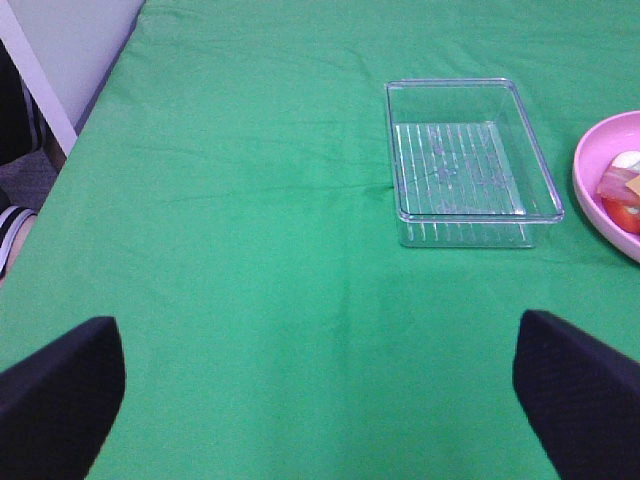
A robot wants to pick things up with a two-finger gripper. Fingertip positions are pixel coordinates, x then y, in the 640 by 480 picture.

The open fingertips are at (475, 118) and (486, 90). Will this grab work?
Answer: Yes

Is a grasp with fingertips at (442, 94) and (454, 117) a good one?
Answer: Yes

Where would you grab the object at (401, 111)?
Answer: [[491, 142], [542, 142]]

